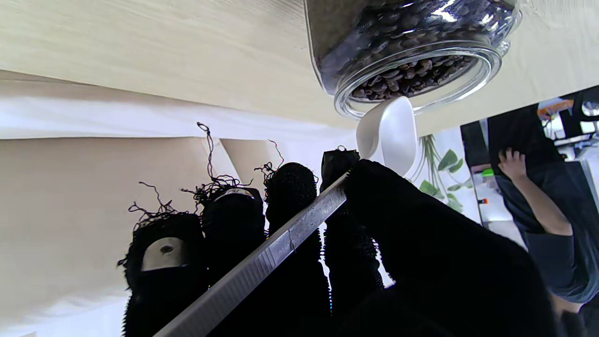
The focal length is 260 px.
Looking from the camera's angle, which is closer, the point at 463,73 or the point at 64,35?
the point at 463,73

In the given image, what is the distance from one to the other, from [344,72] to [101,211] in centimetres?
33.7

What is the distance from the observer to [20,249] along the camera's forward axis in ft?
0.873

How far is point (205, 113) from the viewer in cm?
44.5

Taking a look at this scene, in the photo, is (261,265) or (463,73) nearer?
(261,265)

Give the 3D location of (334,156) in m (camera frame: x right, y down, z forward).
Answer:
(0.018, -0.006, 0.118)

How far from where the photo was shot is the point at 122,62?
0.312 m

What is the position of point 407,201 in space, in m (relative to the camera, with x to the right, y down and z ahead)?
(0.033, 0.010, 0.075)

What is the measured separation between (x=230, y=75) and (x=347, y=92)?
0.871 ft

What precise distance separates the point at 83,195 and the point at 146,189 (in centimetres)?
6.9

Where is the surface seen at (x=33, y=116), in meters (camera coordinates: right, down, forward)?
(-0.317, -0.062, 0.304)

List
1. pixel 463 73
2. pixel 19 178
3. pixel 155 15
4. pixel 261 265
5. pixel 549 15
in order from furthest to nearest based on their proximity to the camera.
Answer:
pixel 549 15
pixel 19 178
pixel 155 15
pixel 463 73
pixel 261 265

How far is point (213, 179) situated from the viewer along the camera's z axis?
417 mm

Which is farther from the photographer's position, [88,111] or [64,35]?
[88,111]

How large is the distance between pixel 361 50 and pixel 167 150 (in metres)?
0.343

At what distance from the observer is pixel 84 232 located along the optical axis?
301mm

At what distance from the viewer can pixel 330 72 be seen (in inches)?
6.28

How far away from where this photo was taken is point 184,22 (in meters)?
0.265

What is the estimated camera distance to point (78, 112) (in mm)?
334

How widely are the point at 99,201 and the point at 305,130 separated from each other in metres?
0.398

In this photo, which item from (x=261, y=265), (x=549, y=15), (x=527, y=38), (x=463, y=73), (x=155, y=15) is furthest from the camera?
(x=527, y=38)

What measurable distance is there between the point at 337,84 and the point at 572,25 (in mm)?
415

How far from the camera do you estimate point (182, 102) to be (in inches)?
16.73
